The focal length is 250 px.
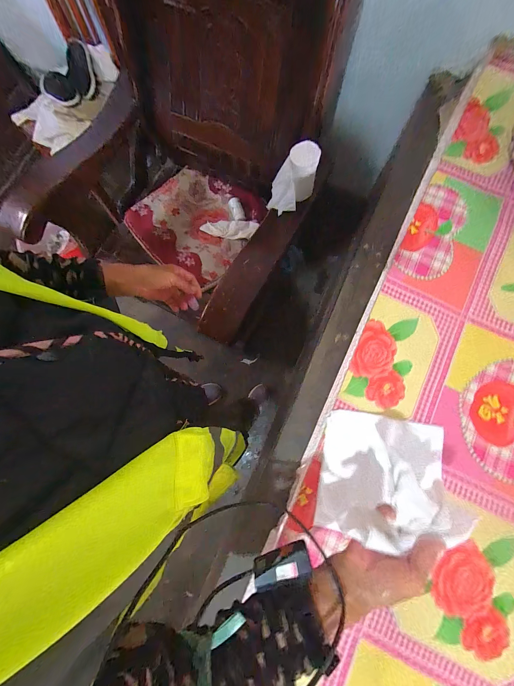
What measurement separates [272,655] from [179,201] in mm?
1275

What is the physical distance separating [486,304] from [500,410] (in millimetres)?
222

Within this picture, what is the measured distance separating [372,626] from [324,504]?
0.676 ft

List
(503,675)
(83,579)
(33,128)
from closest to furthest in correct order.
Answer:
(83,579)
(503,675)
(33,128)

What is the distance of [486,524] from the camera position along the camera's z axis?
0.458 meters

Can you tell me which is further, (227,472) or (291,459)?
(291,459)

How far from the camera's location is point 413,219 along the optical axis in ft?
1.910

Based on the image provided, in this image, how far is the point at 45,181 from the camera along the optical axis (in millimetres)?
1110

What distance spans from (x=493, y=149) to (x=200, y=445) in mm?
892

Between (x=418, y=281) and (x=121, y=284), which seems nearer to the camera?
(x=121, y=284)

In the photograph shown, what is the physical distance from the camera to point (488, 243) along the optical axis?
556mm

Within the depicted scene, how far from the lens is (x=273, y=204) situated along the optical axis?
2.532ft

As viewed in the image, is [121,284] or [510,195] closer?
[121,284]

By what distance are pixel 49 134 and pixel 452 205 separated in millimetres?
1502

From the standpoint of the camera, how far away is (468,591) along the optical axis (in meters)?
0.445

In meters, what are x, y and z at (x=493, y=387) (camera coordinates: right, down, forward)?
(0.483, 0.091, 0.511)

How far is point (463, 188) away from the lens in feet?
1.933

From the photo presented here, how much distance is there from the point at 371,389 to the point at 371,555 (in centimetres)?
28.5

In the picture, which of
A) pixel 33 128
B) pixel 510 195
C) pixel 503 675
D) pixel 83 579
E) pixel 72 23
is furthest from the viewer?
pixel 72 23

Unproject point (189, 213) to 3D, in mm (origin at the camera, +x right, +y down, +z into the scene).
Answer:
(-284, -549, 1086)

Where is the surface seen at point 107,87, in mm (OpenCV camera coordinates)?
(-581, -989, 1003)

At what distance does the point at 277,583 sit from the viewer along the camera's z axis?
0.941 feet

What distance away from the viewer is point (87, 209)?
3.963 ft
